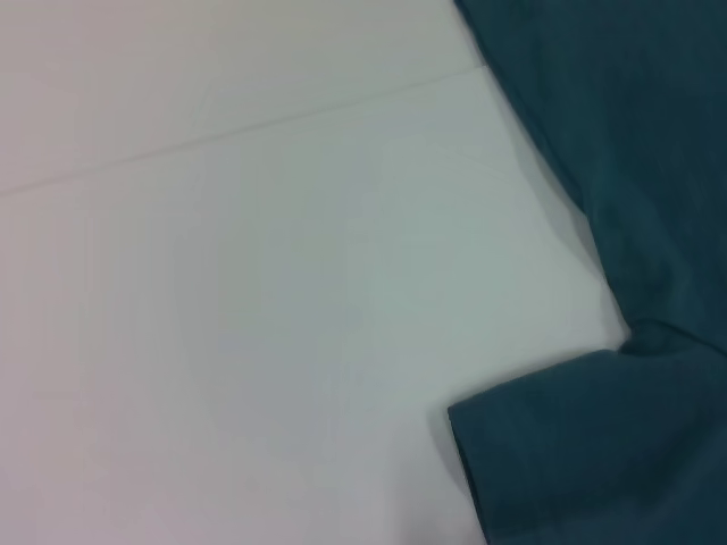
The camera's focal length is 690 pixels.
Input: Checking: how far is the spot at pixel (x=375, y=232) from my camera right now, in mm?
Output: approximately 281 mm
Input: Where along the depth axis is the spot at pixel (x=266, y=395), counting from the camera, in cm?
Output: approximately 25.3 cm
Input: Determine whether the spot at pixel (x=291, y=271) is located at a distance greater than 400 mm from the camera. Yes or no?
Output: no
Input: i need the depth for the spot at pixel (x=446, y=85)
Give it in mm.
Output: approximately 315 mm
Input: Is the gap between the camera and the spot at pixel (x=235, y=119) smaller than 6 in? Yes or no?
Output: no
